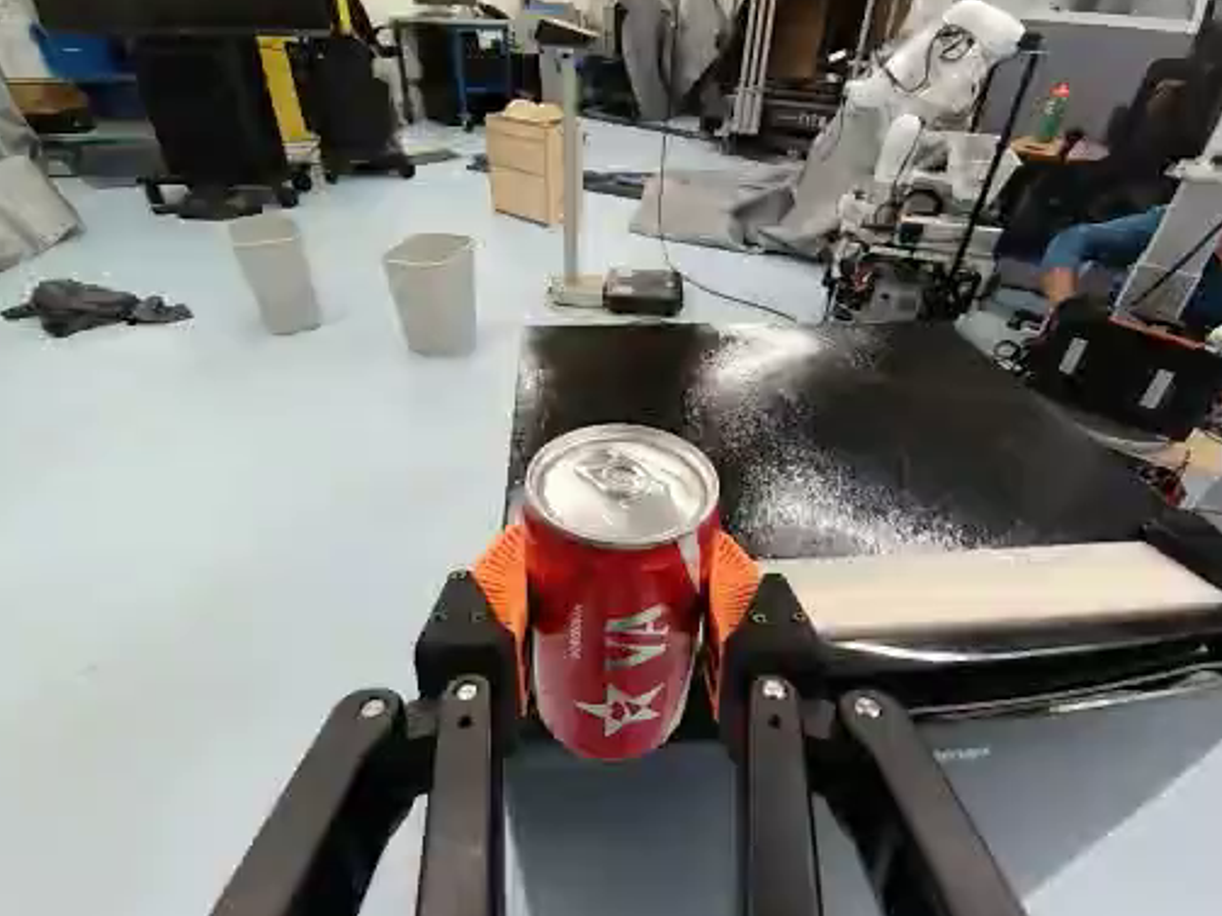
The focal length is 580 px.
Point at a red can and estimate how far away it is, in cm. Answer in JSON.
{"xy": [620, 494], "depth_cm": 19.0}
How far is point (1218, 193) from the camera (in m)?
1.21
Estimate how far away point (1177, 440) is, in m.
1.20
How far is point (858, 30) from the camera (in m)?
4.20
